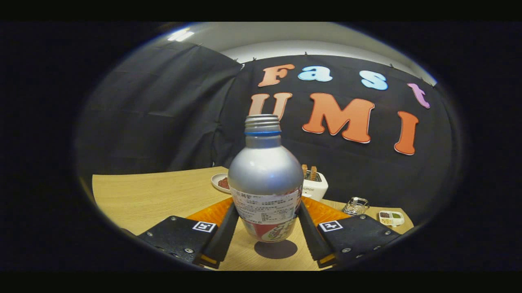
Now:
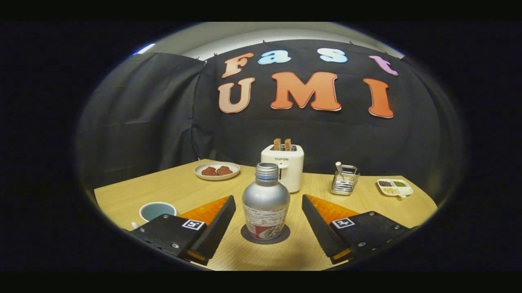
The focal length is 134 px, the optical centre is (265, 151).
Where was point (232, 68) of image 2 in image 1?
[270, 78]
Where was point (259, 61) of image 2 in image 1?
[299, 75]
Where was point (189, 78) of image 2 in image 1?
[224, 80]
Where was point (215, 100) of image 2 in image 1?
[246, 109]
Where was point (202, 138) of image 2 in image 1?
[222, 144]
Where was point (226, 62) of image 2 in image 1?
[265, 69]
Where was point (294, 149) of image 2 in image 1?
[319, 178]
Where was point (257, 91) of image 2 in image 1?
[292, 109]
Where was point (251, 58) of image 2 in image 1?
[291, 71]
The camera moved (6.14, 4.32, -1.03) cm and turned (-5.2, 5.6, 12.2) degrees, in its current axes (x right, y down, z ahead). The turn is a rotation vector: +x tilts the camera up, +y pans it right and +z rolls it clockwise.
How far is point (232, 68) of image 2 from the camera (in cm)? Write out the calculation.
In image 1: (270, 78)
Lens distortion: too large to triangulate
Depth by eye ≈ 76.6 cm
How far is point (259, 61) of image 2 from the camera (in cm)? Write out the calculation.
In image 1: (299, 75)
Lens distortion: too large to triangulate
Depth by eye ≈ 67.8 cm
